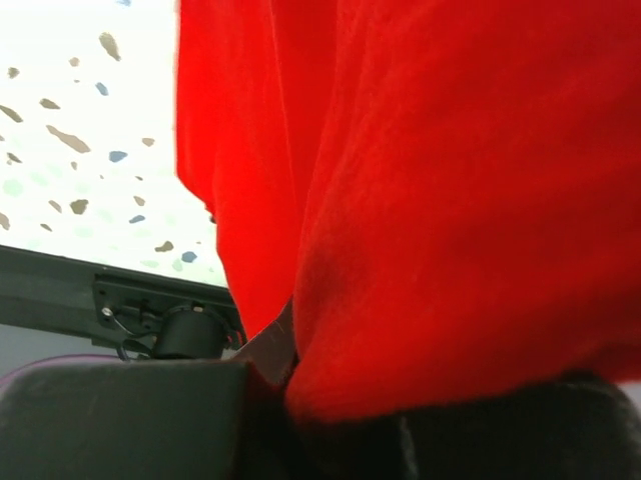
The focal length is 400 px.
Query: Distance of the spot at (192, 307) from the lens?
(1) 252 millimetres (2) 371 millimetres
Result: (2) 371 millimetres
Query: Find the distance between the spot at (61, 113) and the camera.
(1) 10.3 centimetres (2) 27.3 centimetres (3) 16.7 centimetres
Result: (2) 27.3 centimetres
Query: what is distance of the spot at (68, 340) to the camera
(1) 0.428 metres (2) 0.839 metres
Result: (1) 0.428 metres
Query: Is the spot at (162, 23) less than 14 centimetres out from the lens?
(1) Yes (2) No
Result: (2) No
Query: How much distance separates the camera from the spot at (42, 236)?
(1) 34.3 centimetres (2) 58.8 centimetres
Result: (1) 34.3 centimetres
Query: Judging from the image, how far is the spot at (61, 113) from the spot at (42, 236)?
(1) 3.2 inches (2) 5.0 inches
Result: (2) 5.0 inches
